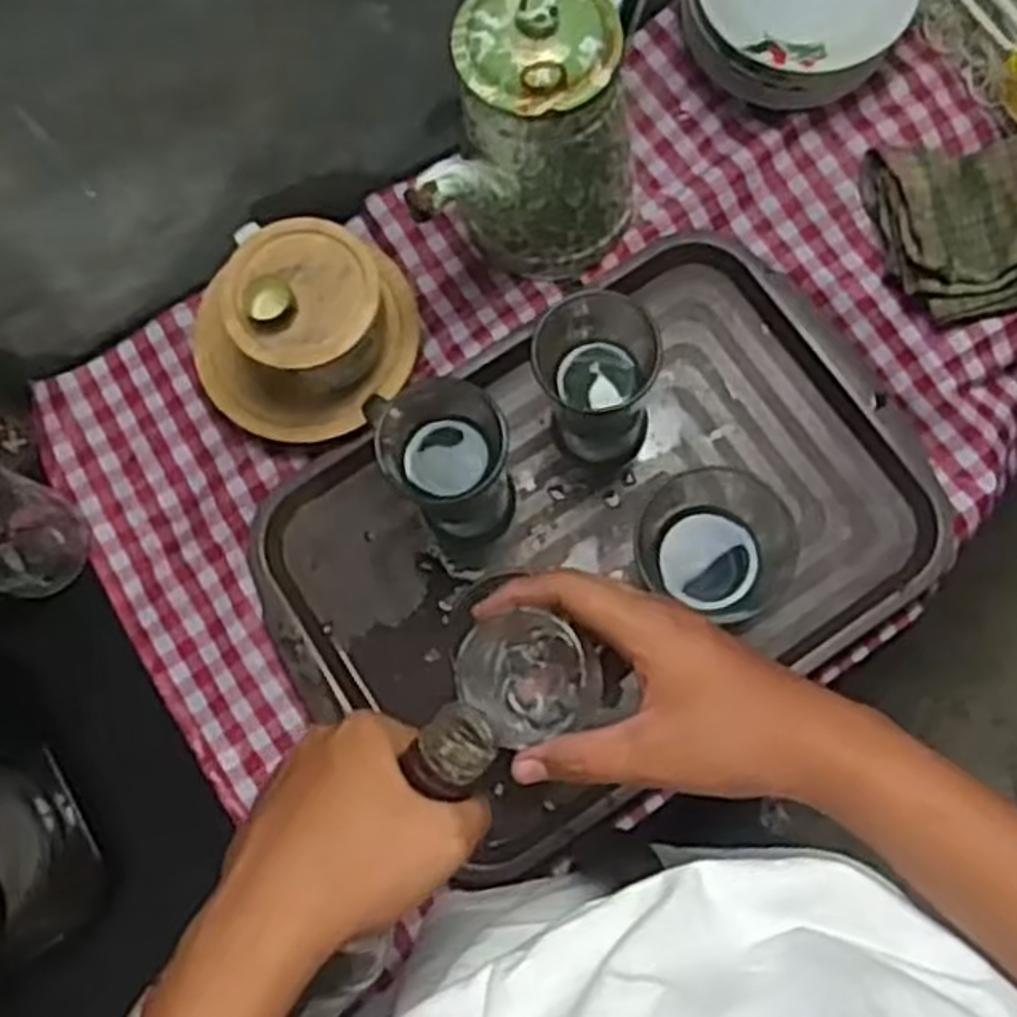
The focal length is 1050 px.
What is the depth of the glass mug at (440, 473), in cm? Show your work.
Edge pixels: (450, 376), (450, 546)
Physical size: about 11.0 cm
Apparent size = 546 - 376 = 170 px
Distance from the camera = focal length * physical size / apparent size = 1050 * 11.0 / 170 = 67.9 cm
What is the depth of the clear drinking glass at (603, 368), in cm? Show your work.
Edge pixels: (598, 288), (598, 469)
Physical size: about 11.9 cm
Apparent size = 469 - 288 = 181 px
Distance from the camera = focal length * physical size / apparent size = 1050 * 11.9 / 181 = 69.0 cm
